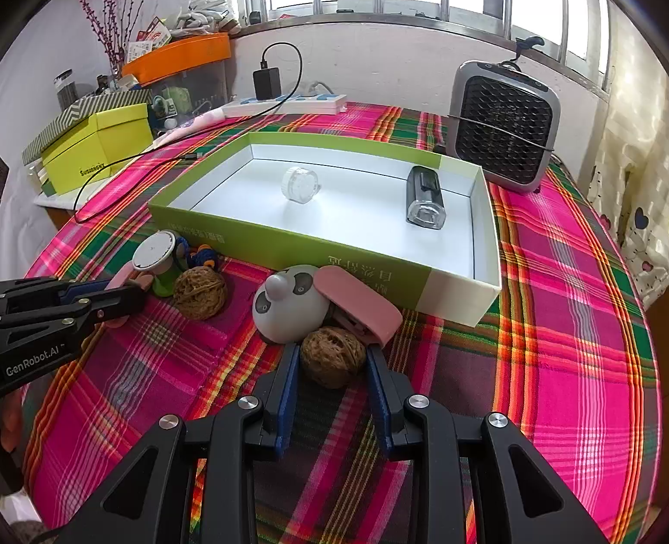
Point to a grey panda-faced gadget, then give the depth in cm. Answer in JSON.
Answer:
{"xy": [287, 303], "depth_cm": 12.5}

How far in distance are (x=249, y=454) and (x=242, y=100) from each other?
1.980ft

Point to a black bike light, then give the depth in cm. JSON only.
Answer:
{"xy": [424, 196], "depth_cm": 18.2}

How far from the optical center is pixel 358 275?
5.47 inches

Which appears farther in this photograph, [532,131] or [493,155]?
[493,155]

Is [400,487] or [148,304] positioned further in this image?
[148,304]

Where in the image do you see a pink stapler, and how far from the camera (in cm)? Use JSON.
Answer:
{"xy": [362, 306], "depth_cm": 12.1}

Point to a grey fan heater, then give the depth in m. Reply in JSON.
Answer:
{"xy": [505, 124], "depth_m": 0.190}

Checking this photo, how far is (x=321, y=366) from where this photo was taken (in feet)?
0.342

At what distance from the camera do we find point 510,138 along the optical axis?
0.640ft

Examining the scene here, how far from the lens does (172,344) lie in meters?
0.130

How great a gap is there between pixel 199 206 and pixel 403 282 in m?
0.191

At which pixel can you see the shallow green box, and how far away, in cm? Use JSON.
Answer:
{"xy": [287, 249], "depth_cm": 14.4}

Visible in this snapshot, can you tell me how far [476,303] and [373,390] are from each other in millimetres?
71

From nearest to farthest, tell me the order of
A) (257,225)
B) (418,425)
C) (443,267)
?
(418,425) < (257,225) < (443,267)

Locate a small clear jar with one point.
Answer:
(300,186)

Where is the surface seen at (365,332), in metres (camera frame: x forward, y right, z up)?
(0.120, 0.015, -0.028)

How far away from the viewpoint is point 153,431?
5.5 cm

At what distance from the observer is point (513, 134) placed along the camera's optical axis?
190 mm

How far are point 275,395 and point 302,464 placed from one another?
0.043 m

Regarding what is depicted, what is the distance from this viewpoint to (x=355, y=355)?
0.107 metres

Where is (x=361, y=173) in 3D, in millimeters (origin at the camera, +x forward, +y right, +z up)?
(244, 26, 95)

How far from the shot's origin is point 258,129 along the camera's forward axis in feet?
1.192
